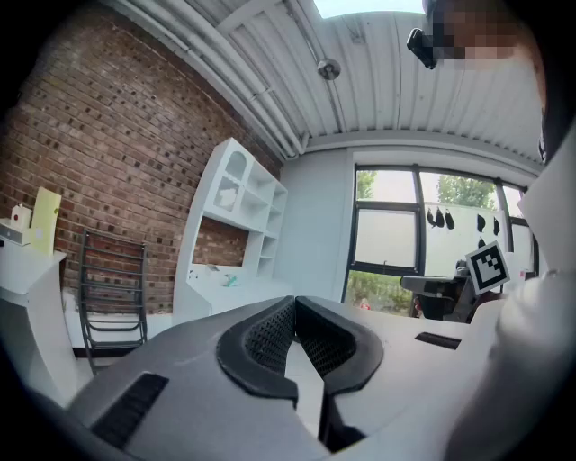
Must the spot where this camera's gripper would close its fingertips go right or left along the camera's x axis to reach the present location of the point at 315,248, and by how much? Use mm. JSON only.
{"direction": "right", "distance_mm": 273}

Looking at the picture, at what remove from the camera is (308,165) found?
1.987 m

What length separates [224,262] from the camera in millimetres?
1387

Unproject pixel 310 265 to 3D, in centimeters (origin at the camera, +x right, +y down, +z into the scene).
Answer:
(22.4, 42.2, 158.6)

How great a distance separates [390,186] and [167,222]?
8.595 feet

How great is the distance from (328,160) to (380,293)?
6.511 feet

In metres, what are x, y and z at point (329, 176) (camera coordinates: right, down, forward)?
(0.524, -0.749, 1.791)

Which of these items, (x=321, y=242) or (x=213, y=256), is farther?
(x=321, y=242)

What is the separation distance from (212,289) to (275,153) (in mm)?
2060

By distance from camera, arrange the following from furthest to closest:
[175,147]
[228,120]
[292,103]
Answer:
[292,103]
[228,120]
[175,147]

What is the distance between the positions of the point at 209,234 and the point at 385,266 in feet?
6.666

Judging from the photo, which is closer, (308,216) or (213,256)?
(213,256)

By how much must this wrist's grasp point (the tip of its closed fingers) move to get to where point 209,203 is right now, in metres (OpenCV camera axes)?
(-0.600, -0.245, 0.770)

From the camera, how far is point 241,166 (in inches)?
43.84

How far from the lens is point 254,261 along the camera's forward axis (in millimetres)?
1432

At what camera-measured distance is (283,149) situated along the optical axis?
6.151ft

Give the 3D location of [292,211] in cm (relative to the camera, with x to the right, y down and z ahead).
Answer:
(-0.1, -25.8, 187.0)

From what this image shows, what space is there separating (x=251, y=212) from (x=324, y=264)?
105.9 centimetres

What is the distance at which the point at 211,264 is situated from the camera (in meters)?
1.167

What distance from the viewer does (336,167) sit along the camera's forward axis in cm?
178.5

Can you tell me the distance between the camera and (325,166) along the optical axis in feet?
6.094

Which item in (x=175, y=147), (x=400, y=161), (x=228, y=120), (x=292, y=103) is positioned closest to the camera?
(x=175, y=147)

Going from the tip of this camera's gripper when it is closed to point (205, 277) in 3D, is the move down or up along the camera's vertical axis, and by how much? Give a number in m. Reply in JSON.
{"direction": "down", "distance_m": 0.343}

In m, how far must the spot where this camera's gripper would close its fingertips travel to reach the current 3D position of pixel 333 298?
1.557

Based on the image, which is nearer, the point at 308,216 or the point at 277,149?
the point at 308,216

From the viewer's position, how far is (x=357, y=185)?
1.901 meters

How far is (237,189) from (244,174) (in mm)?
162
